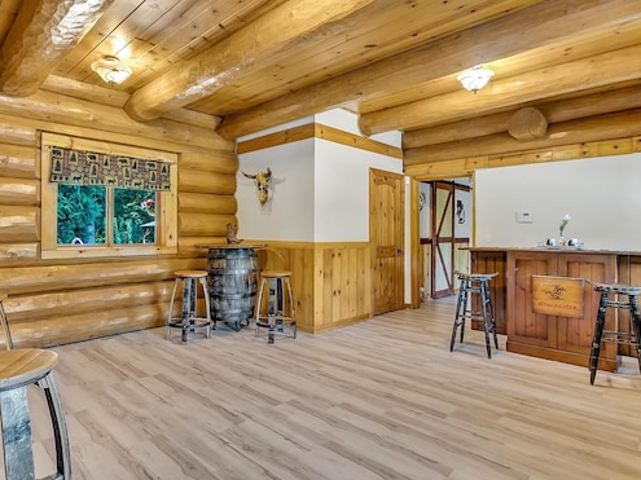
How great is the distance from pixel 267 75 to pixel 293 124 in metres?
0.94

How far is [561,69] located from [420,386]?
3.39m

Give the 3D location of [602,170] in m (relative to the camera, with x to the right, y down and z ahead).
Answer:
(3.43, -0.85, 4.60)

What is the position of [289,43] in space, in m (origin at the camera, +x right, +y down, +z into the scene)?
(-0.24, -1.52, 2.89)

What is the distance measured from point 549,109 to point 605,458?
420 cm

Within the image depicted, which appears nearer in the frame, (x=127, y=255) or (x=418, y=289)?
(x=127, y=255)

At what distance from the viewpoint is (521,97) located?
4070 millimetres

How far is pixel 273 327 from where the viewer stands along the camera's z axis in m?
4.30

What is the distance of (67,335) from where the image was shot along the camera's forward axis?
13.6ft

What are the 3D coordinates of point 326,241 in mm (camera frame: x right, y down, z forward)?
(82, 19, 4869)

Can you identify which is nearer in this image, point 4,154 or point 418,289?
point 4,154

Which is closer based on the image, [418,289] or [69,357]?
[69,357]

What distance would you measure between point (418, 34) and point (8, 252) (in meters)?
4.53

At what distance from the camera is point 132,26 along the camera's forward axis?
315cm

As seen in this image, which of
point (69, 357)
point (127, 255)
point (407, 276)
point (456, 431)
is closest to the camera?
point (456, 431)

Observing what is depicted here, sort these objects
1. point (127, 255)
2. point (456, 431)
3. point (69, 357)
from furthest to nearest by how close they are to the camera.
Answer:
1. point (127, 255)
2. point (69, 357)
3. point (456, 431)

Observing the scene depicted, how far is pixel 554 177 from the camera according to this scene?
495 cm

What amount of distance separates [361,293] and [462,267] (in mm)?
4004

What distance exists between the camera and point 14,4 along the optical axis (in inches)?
114

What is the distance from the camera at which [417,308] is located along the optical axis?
637 centimetres

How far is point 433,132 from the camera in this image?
19.3ft

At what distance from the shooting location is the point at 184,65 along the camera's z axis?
12.4 feet

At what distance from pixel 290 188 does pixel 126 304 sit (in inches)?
101
